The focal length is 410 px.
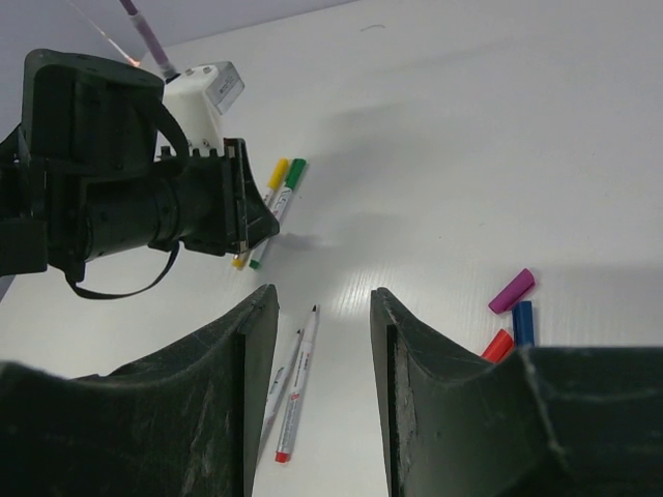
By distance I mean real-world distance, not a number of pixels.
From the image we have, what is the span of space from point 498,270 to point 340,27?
16.95 inches

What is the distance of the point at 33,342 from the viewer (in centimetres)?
53.0

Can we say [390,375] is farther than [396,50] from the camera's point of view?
No

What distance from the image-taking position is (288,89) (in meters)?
0.558

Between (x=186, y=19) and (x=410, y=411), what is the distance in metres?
0.809

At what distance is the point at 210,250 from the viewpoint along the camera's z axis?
1.173 ft

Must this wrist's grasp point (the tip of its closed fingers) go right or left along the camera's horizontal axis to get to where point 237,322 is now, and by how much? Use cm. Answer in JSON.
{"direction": "left", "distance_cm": 2.3}

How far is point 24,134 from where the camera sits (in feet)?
0.716

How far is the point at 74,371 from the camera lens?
1.564 ft

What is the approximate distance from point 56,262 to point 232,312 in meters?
0.194

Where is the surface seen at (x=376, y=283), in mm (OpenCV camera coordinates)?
(34, 35, 375)

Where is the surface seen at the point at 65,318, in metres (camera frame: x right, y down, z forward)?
(-0.357, 0.095, 0.525)

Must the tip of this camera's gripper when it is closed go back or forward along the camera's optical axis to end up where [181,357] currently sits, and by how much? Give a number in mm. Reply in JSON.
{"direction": "back", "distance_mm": 68}

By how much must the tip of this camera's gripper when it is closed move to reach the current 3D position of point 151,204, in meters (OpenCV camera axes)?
(-0.127, -0.045, 0.133)

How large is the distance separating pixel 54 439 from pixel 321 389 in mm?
328

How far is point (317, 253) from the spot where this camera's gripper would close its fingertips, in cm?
26.7

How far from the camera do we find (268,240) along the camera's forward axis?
1.472ft

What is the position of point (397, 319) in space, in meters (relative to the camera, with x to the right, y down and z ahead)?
(0.015, 0.019, 0.106)

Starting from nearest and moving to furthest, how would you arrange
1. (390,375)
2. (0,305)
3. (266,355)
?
(390,375), (266,355), (0,305)

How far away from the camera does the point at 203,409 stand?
68 millimetres

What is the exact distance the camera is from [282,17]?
0.649 meters

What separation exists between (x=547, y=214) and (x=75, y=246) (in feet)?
1.149

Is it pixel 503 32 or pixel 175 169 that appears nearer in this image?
pixel 175 169

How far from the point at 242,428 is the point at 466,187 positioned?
0.336 meters

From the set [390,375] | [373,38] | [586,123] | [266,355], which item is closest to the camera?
[390,375]

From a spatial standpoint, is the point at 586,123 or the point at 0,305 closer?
the point at 586,123

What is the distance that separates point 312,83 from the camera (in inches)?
21.43
